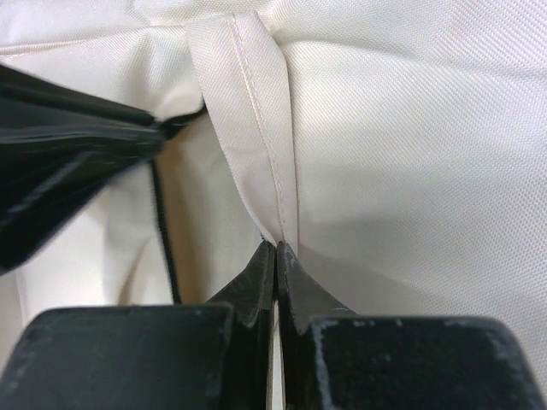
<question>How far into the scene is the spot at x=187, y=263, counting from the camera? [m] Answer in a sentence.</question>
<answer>The estimated depth of the spot at x=187, y=263 from the camera is 0.188 metres.</answer>
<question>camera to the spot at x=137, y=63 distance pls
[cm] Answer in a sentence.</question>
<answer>The z-distance from the camera to the spot at x=137, y=63 is 18.2 centimetres.</answer>
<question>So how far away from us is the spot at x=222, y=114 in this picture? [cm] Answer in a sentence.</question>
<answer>Measured from the camera, the spot at x=222, y=114 is 14.8 centimetres away.</answer>
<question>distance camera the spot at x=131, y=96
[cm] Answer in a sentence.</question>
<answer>In camera coordinates, the spot at x=131, y=96 has a depth of 18.6 centimetres.</answer>
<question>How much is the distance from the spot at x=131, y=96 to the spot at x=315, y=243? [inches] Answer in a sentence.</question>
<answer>From the spot at x=131, y=96 to the spot at x=315, y=243 it is 5.2 inches.</answer>
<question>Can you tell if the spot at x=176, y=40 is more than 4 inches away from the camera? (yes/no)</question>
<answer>yes</answer>
